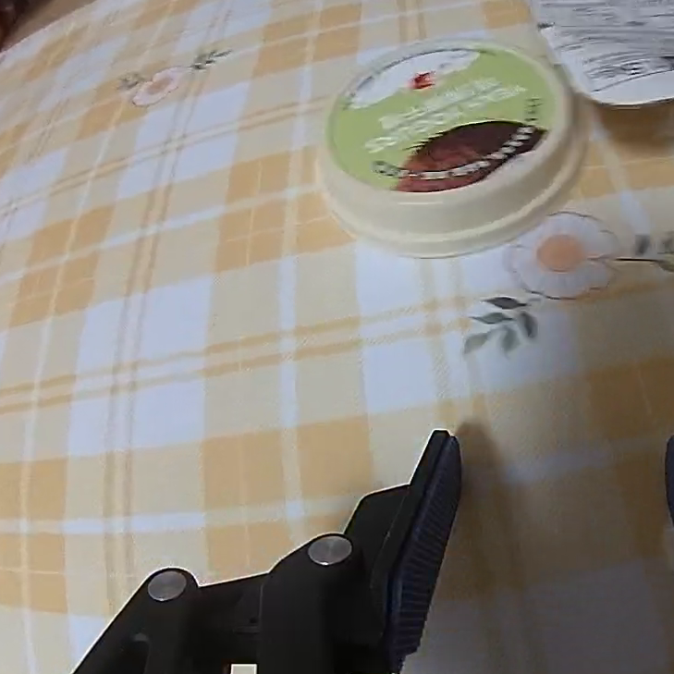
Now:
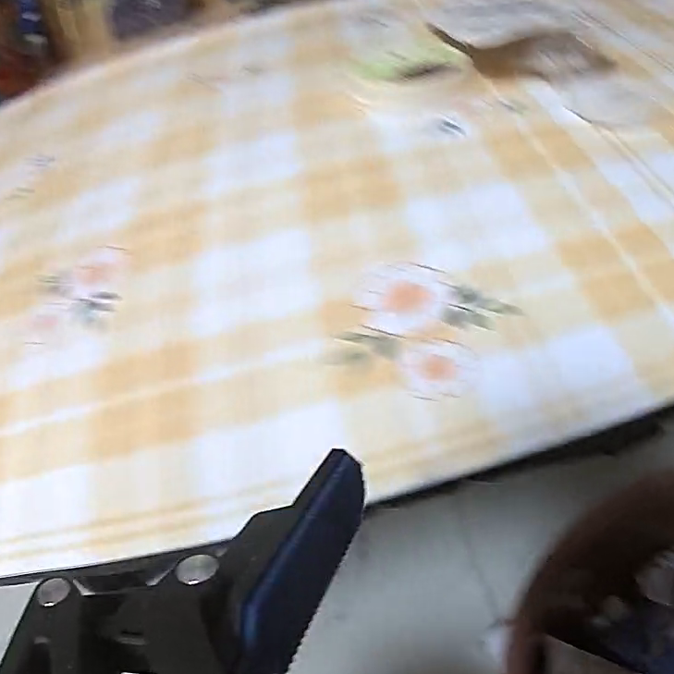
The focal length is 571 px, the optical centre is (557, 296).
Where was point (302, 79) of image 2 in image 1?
[255, 102]
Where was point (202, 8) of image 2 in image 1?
out of view
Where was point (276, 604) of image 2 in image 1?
on the gripper
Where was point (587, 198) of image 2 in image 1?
out of view
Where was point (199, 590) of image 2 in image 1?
on the gripper
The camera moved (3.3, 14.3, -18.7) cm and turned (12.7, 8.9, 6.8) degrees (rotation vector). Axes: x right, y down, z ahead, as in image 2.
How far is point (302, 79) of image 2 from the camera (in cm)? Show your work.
Same point in image 1: (255, 102)
Lens distortion: too large to triangulate
Depth ~ 37.2 cm
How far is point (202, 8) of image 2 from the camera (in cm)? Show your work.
Same point in image 1: out of view, so can't triangulate
Depth ~ 63.2 cm
